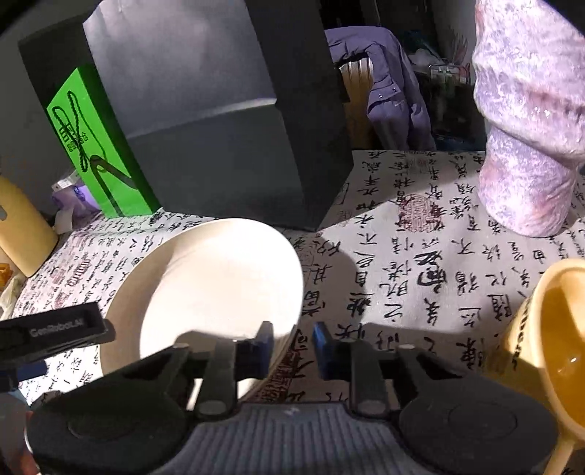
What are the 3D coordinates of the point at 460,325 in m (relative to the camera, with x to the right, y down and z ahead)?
(0.117, 0.043, 0.161)

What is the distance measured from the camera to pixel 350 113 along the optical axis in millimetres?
778

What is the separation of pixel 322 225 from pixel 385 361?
0.193 metres

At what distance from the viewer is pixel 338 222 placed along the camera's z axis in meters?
0.259

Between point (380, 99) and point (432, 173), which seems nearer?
point (432, 173)

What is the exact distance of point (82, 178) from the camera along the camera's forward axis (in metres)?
0.380

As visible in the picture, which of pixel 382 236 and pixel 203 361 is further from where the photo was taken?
pixel 382 236

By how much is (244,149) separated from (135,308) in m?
0.187

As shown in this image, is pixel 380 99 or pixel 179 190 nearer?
pixel 179 190

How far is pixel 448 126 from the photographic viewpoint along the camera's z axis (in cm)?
129.3

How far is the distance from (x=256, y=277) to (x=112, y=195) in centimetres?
34.5

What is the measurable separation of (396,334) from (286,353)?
3.02 inches

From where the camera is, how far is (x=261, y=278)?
0.237m

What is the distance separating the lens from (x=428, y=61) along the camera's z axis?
112.3 centimetres

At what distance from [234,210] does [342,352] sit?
9.04 inches

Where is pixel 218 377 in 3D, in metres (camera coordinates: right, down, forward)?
(-0.021, 0.031, 0.069)

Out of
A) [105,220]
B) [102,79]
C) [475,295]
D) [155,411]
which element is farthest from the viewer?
[105,220]

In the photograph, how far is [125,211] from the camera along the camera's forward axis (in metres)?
0.404

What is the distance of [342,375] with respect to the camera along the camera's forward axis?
0.302 ft

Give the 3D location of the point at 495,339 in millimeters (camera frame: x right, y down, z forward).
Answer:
(140, 52, 144)

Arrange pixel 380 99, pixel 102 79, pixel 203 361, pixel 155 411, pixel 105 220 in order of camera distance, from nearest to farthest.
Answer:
1. pixel 155 411
2. pixel 203 361
3. pixel 102 79
4. pixel 105 220
5. pixel 380 99

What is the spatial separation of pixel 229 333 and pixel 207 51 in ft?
0.735

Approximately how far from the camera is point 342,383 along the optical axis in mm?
158
